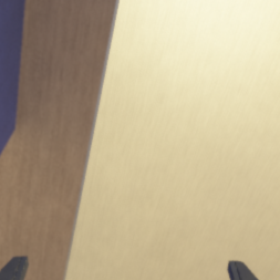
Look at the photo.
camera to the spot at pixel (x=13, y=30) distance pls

About 1053 millimeters.

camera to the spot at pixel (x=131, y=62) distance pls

About 248 millimeters.

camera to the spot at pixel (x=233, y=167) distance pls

About 290 millimeters.

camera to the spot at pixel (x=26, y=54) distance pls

About 1200 millimeters.

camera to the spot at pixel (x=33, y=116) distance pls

About 1310 millimeters.

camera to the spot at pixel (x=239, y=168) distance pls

About 291 millimeters.

